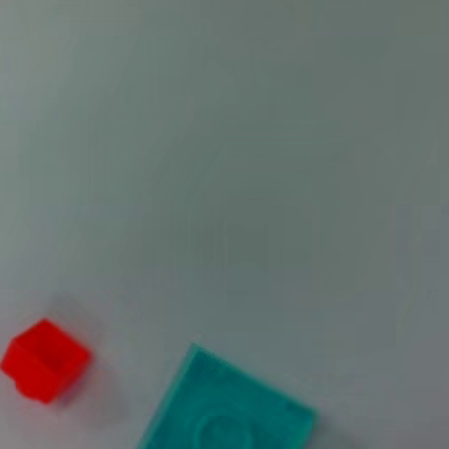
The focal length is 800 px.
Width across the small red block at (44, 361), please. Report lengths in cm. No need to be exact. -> 2 centimeters
